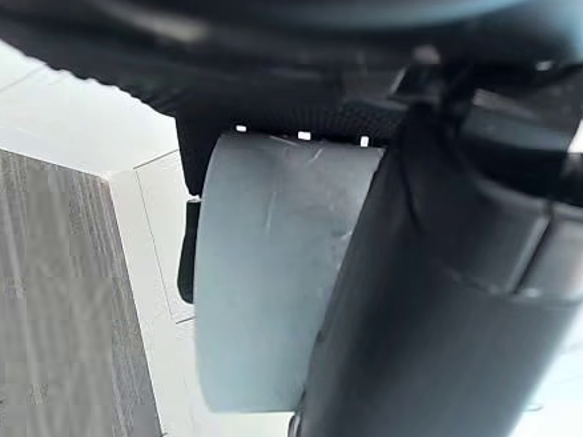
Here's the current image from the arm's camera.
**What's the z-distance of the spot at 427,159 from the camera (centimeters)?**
5.1

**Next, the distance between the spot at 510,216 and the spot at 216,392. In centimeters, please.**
7.1

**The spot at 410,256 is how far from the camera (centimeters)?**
5.2

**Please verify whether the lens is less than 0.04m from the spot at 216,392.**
no

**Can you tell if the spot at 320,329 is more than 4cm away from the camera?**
yes

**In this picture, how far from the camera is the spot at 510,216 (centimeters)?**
4.5

